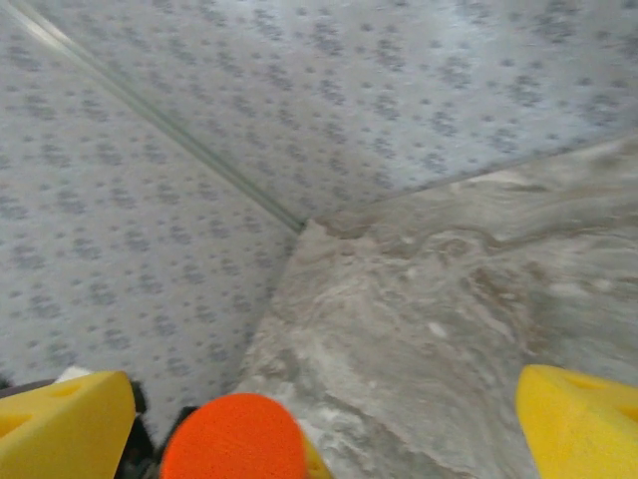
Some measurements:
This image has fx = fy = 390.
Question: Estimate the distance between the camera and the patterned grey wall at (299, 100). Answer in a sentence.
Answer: Along the camera's viewing axis, the patterned grey wall at (299, 100) is 63.4 centimeters out.

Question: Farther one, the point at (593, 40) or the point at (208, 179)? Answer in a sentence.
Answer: Between the point at (593, 40) and the point at (208, 179), the more distant from the lens is the point at (208, 179).

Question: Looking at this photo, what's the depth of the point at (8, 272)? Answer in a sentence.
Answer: From the lens, the point at (8, 272) is about 63.0 centimeters away.

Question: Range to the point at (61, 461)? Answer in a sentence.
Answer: The range from the camera to the point at (61, 461) is 7.0 centimeters.

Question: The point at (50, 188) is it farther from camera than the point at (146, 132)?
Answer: No

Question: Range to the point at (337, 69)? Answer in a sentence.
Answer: The point at (337, 69) has a depth from the camera of 55.4 centimeters.

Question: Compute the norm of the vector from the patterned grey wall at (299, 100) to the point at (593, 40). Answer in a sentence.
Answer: The estimated distance from the point at (593, 40) to the patterned grey wall at (299, 100) is 39.5 centimeters.

